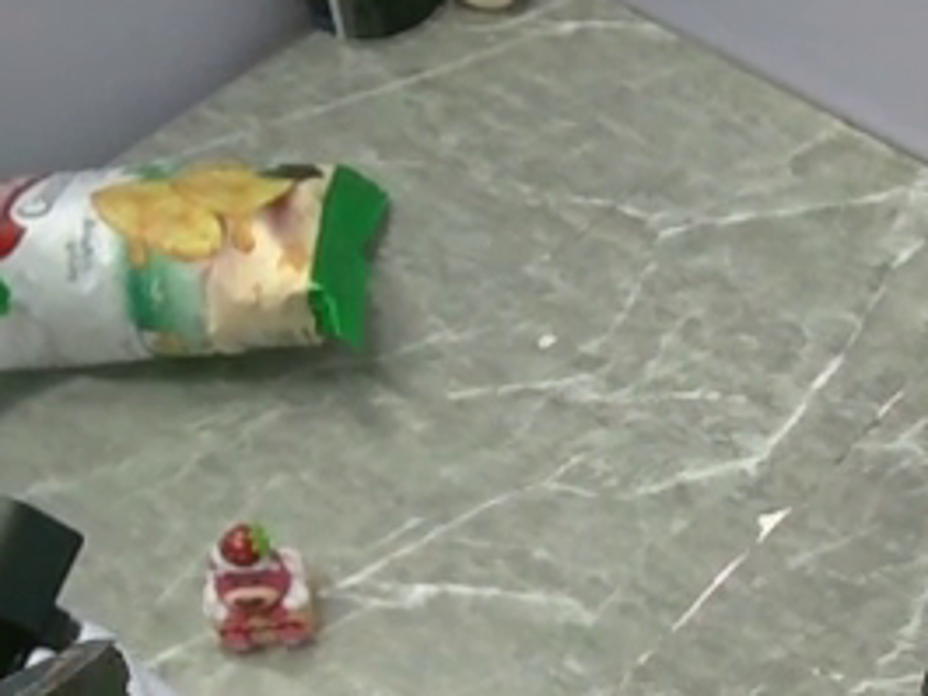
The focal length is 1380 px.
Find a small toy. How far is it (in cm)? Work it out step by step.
Pixel: (253, 582)
Edge pixels: (206, 592), (306, 579)
Size in pixels = √((306 − 206)² + (592 − 579)²) = 101 px
Actual size ≈ 4.9 cm
Distance from the camera = focal length × actual size ÷ size in pixels = 1380 × 4.9 ÷ 101 = 67.0 cm
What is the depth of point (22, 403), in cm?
80.0
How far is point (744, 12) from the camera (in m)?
0.924
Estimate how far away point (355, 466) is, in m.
0.766
